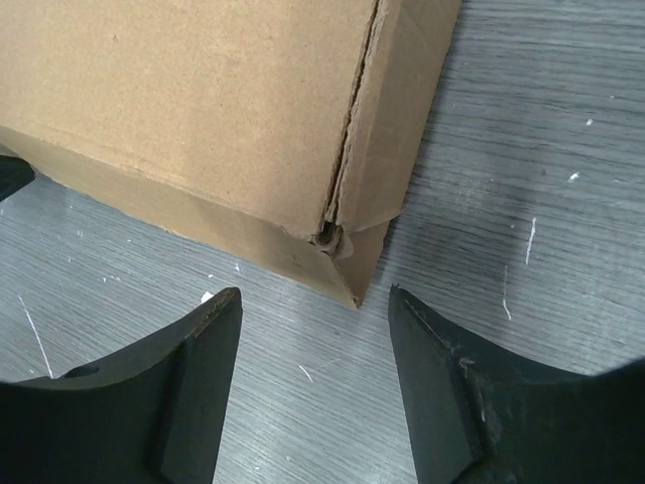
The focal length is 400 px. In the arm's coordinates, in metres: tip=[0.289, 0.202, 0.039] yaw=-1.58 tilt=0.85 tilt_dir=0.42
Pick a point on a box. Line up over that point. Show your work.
Box: pixel (252, 126)
Where the gripper would land: (339, 280)
Offset right in the picture ≈ 0.001 m
Offset up in the picture ≈ 0.055 m
Picture right, in the arm's axes = (cos(yaw), sin(yaw)) = (cos(-1.58), sin(-1.58)) = (-0.009, -1.000)
Picture up, in the arm's axes = (-sin(yaw), cos(yaw)) = (1.000, -0.009)
Move = offset right × picture right + offset up × picture up = 0.001 × (-0.009, -1.000) + 0.055 × (1.000, -0.009) = (0.055, -0.001) m
New position = tip + move = (0.289, 0.202) + (0.055, -0.001) = (0.344, 0.201) m
Length of the move = √(0.055² + (-0.001)²) = 0.055 m
Lined up already (within 0.02 m)? 0.055 ≥ 0.02, so no
